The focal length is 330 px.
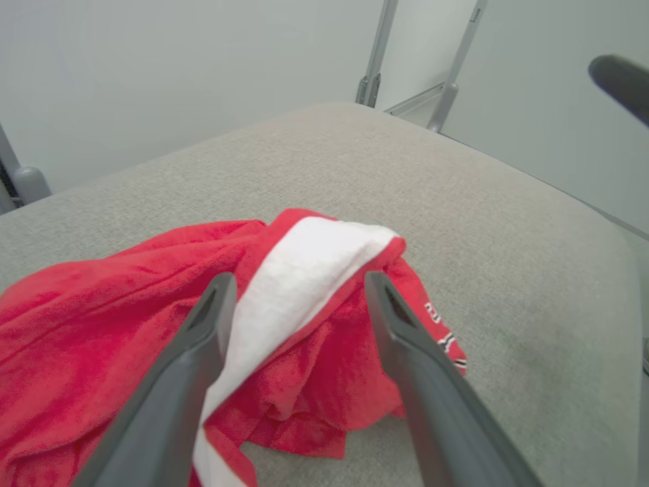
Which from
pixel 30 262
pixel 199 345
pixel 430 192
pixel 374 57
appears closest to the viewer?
pixel 199 345

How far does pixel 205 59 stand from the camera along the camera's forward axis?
637 millimetres

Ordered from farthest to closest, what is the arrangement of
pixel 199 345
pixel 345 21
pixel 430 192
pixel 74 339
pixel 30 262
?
pixel 345 21 > pixel 430 192 > pixel 30 262 > pixel 74 339 > pixel 199 345

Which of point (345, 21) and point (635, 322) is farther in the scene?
point (345, 21)

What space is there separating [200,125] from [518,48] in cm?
80.0

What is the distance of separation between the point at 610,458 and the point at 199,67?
0.777 m

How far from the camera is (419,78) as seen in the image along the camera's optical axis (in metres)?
1.322

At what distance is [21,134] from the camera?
46.2 cm

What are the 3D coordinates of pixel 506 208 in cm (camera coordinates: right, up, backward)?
(22.9, 4.4, -42.9)

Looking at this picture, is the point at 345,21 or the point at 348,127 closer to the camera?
the point at 348,127

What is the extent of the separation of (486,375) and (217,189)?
289 mm

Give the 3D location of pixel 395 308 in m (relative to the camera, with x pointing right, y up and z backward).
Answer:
(0.019, -0.018, -0.091)

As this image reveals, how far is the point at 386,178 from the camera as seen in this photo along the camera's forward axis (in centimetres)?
42.4

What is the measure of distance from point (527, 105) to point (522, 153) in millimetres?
127

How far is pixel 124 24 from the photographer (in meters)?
0.498

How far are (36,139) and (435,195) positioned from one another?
0.591 metres

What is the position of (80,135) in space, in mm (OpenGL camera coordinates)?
(-406, 180, -528)

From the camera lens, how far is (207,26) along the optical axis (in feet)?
1.984

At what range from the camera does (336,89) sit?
1007 mm

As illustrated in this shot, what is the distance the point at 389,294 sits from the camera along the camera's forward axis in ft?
0.312

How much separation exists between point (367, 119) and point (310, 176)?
0.247m

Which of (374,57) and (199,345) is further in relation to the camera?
(374,57)

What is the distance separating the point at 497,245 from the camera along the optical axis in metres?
0.362
